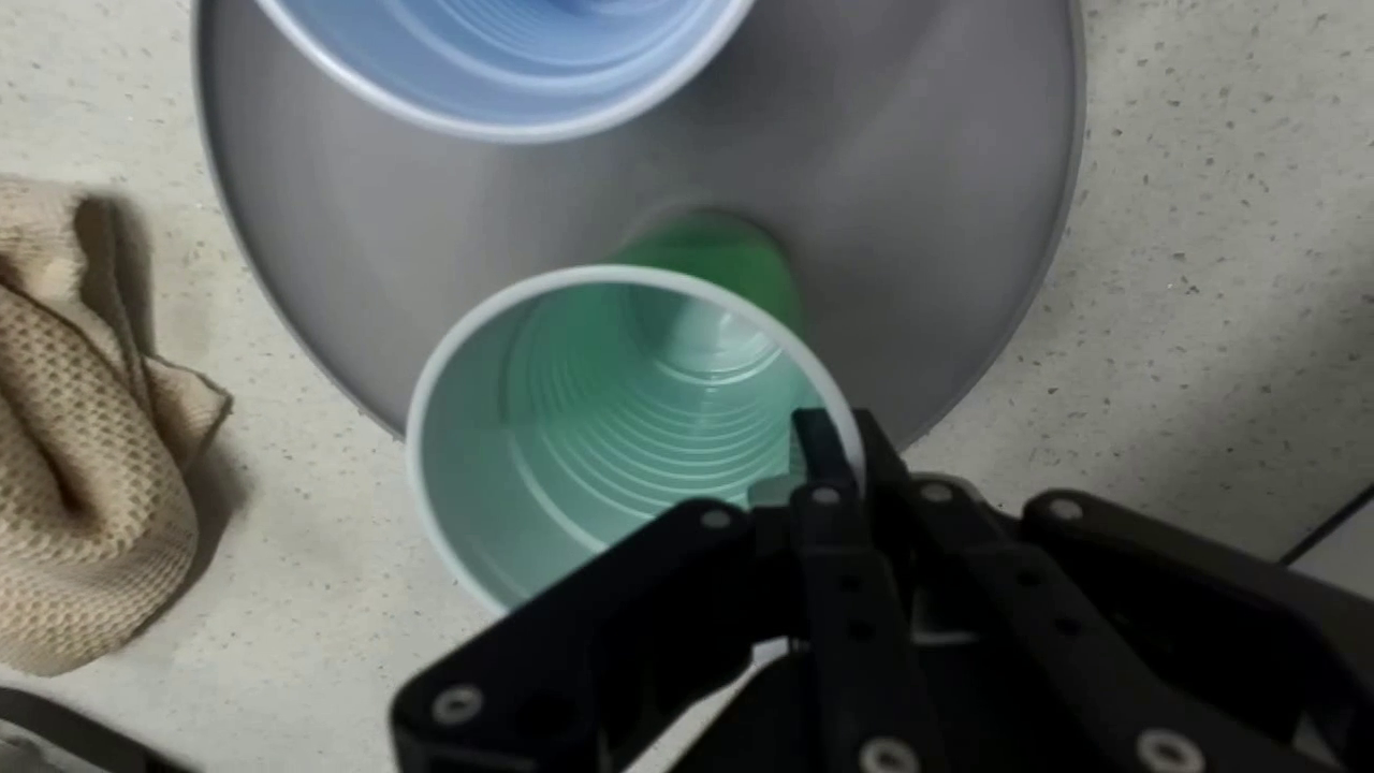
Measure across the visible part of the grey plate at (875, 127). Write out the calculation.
True size ≈ 26.4 cm
Edges: (232, 221), (1063, 221)
Size in pixels = 1063 − 232 = 831 px
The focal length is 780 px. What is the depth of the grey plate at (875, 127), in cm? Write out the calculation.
Distance = focal length × true size / size in pixels = 780 × 26.4 / 831 = 24.8 cm
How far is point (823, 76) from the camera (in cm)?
23.4
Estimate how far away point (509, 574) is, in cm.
17.7
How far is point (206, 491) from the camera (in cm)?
33.3
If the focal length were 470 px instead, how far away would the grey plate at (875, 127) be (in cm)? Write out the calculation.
Distance = focal length × true size / size in pixels = 470 × 26.4 / 831 = 14.9 cm
